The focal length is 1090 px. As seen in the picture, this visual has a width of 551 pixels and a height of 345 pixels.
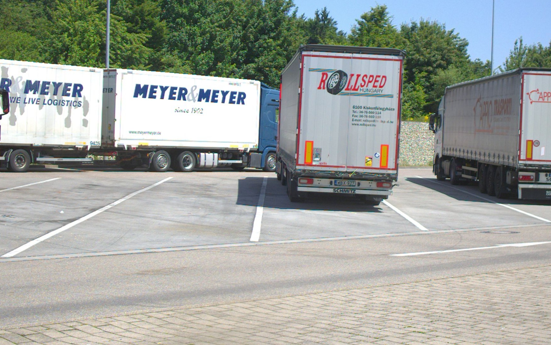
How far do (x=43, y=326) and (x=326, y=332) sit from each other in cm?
240

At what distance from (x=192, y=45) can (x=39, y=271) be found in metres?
43.1

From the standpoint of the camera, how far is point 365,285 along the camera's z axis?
12617mm

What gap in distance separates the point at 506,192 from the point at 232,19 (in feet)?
88.9

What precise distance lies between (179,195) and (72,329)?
21.5m

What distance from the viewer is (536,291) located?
11304mm

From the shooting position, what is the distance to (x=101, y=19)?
169 ft

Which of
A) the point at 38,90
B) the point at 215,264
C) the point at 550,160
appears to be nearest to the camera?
the point at 215,264

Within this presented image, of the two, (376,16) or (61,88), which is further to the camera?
(376,16)

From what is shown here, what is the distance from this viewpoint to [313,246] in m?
18.1

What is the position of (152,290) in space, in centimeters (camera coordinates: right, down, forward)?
(-134, 126, 1180)

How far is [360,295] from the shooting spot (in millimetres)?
10460

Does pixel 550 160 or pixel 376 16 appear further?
pixel 376 16

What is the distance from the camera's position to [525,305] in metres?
10.2

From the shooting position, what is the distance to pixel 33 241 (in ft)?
57.7

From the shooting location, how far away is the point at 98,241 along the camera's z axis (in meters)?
17.9

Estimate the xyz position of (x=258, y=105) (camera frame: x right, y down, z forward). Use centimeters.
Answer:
(-76, -290, 4782)

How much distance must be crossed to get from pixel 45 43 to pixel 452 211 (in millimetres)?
28793

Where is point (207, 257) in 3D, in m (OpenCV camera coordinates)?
(-0.98, 1.23, 15.77)

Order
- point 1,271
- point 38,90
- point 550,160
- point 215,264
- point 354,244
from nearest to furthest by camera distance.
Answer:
point 1,271 → point 215,264 → point 354,244 → point 550,160 → point 38,90

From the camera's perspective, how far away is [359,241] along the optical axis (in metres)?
19.5

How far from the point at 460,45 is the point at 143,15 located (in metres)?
24.6

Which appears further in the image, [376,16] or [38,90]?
[376,16]
